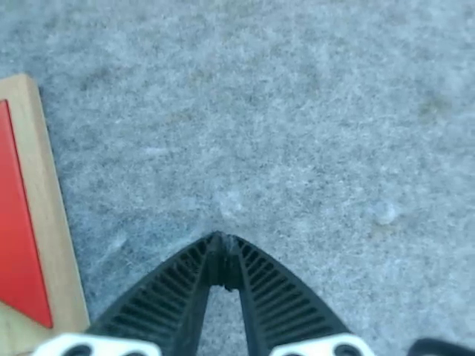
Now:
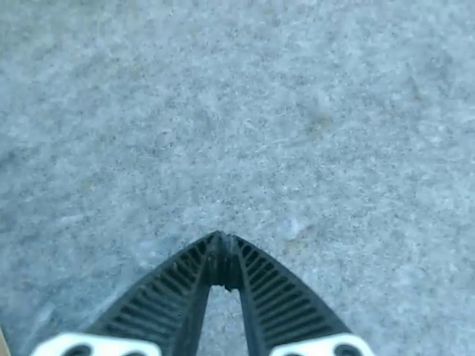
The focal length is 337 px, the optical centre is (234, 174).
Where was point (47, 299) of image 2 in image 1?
[121, 226]
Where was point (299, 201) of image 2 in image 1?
[396, 185]
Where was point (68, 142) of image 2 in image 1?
[164, 70]
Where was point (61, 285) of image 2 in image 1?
[136, 216]
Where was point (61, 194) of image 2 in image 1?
[149, 123]
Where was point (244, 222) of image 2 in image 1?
[332, 195]
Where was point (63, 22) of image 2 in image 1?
out of view
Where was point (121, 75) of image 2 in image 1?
[229, 8]
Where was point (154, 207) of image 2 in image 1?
[242, 158]
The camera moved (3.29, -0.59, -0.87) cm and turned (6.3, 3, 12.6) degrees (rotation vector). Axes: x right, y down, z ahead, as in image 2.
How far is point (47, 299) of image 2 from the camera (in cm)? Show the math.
In image 1: (121, 226)
Lens distortion: small
Without the rotation = (121, 226) rotated by (-6.3, -3, -12.6) degrees = (117, 293)
Shift in x = 117 - 47 = 70 px
Pixels from centre = 117 - 234 = -117 px
Depth = (focal length × move right - pixels from centre × move ahead) / shift = (337 × 3.29 - (-117) × (-0.87)) / 70 = (1108.73 - 101.79) / 70 = 1006.94 / 70 = 14.4 cm
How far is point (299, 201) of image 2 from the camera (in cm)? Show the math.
In image 1: (396, 185)
Lens distortion: small
Without the rotation = (396, 185) rotated by (-6.3, -3, -12.6) degrees = (378, 188)
Shift in x = 378 - 299 = 79 px
Pixels from centre = 378 - 234 = 144 px
Depth = (focal length × move right - pixels from centre × move ahead) / shift = (337 × 3.29 - 144 × (-0.87)) / 79 = (1108.73 - (-125.28)) / 79 = 1234.01 / 79 = 15.6 cm
